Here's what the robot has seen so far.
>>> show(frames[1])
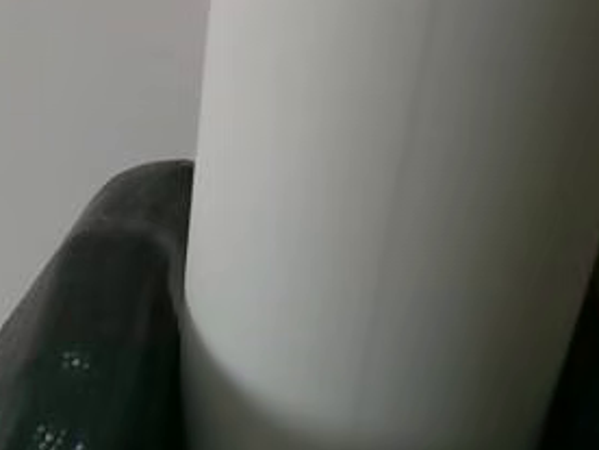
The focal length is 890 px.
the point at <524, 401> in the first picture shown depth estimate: 6.6 cm
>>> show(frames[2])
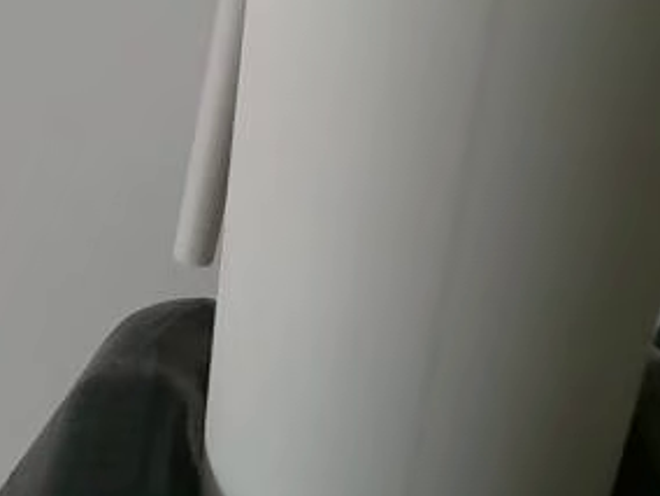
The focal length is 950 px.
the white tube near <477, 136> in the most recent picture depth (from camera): 5.6 cm
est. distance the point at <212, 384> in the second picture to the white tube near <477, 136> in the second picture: 2.5 cm
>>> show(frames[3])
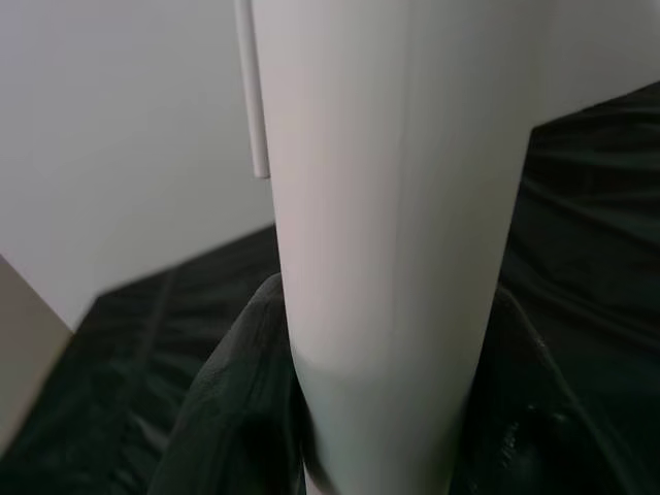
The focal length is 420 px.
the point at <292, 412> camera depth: 5.8 cm
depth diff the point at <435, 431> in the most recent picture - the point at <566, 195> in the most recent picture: -38.6 cm
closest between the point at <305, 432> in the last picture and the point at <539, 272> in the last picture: the point at <305, 432> in the last picture
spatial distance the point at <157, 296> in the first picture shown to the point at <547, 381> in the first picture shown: 2.9 cm
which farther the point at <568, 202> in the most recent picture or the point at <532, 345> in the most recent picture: the point at <568, 202> in the most recent picture
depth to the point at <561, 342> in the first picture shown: 6.6 cm
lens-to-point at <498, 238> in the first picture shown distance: 5.9 cm
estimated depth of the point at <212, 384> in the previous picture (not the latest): 6.6 cm
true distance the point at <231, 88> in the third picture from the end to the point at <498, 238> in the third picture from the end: 2.0 cm
